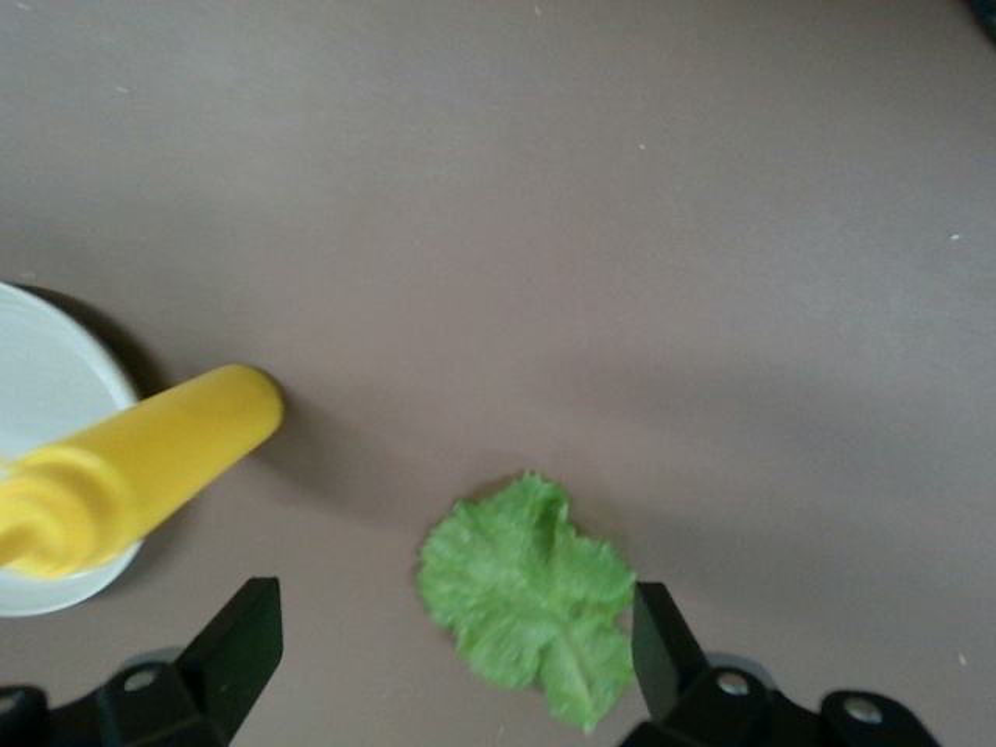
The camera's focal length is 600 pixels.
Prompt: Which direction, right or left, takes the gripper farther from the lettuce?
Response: left

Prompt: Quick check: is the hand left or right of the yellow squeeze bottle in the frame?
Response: right

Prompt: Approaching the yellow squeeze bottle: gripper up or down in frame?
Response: up

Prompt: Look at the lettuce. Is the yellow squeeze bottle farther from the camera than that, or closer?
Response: closer

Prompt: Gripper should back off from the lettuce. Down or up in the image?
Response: up

